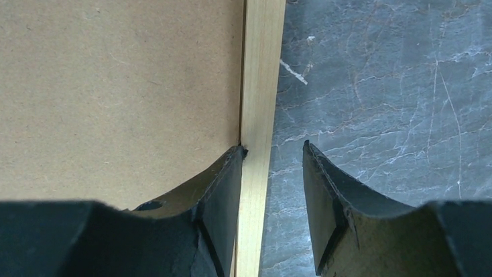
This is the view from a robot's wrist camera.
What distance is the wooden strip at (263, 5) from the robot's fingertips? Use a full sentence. The distance separating the wooden strip at (263, 5) from the fingertips is 7.0 centimeters.
